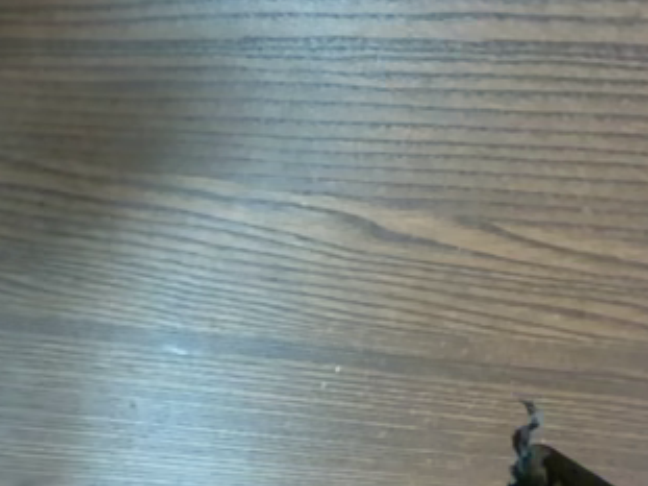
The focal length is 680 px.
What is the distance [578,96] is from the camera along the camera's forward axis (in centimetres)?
31.3

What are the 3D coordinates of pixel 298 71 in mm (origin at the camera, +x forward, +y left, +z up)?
(279, 11, 70)

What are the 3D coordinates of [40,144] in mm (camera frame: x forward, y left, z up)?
(264, 115, 40)

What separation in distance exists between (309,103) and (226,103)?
0.115 ft

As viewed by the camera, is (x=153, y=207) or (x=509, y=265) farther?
(x=509, y=265)

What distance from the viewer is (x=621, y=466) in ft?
1.319

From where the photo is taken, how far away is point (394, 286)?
0.326 meters

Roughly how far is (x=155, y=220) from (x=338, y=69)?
10.0cm

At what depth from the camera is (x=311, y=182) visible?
29.8cm

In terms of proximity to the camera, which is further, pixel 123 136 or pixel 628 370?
pixel 628 370

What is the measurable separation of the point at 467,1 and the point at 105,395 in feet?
0.778

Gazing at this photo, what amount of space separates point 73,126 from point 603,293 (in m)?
0.266

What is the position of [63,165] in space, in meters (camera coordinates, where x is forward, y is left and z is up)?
(0.269, 0.108, 0.032)

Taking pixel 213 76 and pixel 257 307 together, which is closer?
pixel 213 76

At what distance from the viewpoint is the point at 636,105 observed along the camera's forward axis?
1.053 feet

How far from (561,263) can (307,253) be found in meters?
0.127

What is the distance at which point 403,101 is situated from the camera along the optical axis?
294 mm

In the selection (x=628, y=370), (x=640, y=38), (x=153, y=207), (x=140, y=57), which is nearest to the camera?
(x=140, y=57)

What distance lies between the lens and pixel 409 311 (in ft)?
1.092

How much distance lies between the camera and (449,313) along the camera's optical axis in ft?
1.110

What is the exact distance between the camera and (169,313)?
0.304 m

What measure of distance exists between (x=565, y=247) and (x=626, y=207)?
0.034 meters

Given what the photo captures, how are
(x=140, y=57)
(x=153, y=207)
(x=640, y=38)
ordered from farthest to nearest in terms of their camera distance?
(x=640, y=38) > (x=153, y=207) > (x=140, y=57)
